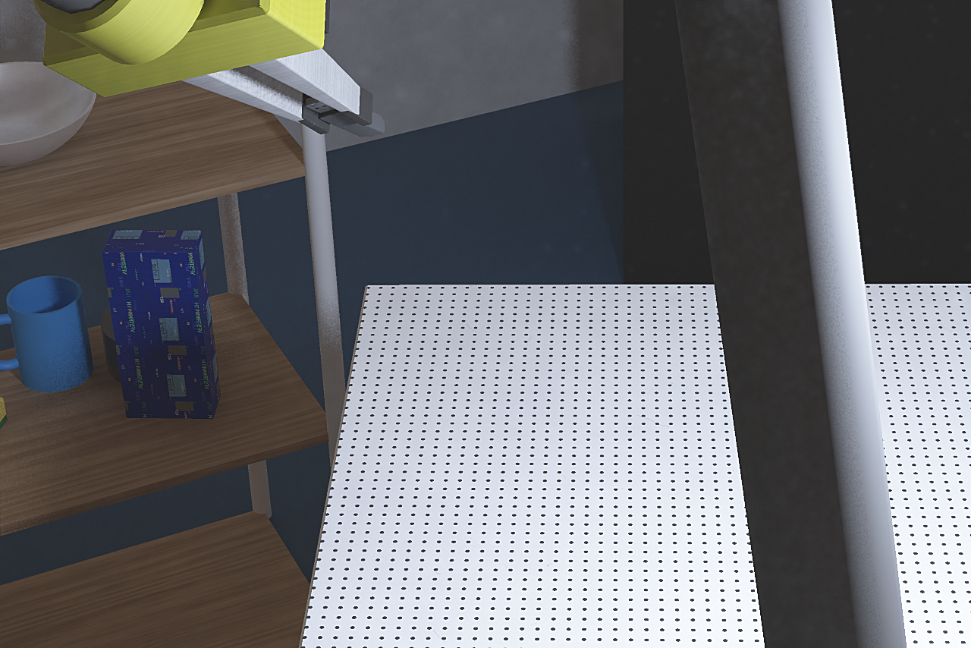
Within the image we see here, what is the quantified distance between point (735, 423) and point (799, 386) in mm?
41

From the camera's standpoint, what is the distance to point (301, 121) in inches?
46.82

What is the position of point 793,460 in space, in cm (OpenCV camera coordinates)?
(11.8, 5.2, 84.9)

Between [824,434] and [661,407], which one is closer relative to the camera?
[824,434]

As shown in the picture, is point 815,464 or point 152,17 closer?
point 815,464

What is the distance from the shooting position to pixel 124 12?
39.65 inches

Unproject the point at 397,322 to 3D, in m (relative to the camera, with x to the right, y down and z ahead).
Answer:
(-0.060, -0.001, 1.522)

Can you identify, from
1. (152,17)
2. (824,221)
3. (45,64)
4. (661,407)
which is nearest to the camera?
(824,221)

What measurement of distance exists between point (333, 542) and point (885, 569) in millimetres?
511

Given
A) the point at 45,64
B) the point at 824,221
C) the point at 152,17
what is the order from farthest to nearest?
the point at 45,64
the point at 152,17
the point at 824,221

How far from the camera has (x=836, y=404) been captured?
2.763 ft

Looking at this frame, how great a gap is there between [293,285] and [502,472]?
4.839ft

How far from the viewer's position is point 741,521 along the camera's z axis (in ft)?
4.341

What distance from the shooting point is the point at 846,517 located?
856mm

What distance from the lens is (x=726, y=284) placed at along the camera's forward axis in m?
0.840

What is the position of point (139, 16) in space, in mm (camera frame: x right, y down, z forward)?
(-158, -140, 1014)

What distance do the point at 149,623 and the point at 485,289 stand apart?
844 millimetres

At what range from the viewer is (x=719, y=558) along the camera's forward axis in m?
1.295

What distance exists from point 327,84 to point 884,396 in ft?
1.546

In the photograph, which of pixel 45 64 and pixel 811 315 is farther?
pixel 45 64

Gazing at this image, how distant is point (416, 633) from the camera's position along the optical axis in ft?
4.093

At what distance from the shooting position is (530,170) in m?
3.055

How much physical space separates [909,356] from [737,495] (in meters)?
0.194
